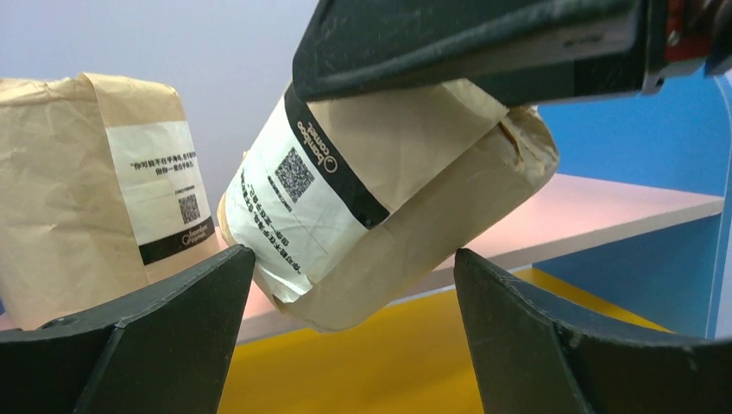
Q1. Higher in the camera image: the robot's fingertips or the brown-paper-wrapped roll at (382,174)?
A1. the brown-paper-wrapped roll at (382,174)

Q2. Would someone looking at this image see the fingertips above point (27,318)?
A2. yes

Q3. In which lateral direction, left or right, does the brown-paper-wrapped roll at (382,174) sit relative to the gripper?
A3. right

